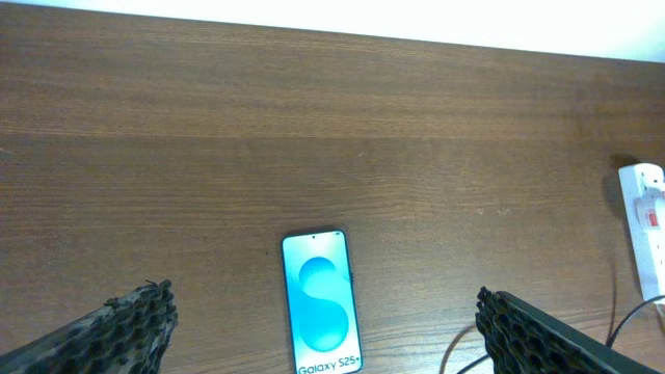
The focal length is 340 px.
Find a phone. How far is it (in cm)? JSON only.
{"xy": [315, 254], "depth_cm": 38.3}
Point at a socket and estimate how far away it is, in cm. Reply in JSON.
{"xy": [640, 177], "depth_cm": 50.6}
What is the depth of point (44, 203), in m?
0.336
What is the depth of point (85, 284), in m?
0.332
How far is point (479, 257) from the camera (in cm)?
44.4
